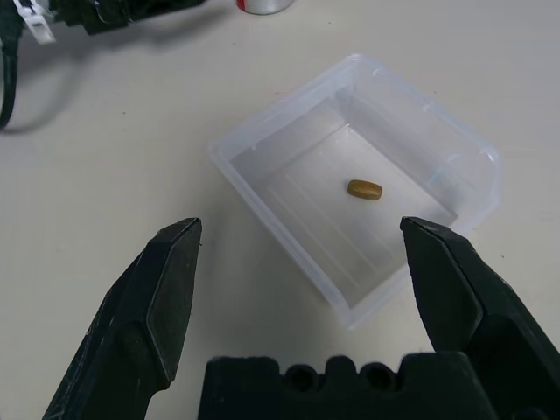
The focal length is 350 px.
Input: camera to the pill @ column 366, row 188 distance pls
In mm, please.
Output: ~194 mm
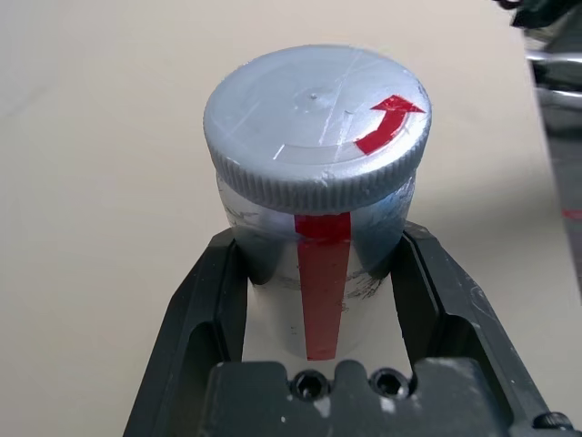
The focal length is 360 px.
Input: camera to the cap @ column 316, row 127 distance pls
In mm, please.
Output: ~75 mm
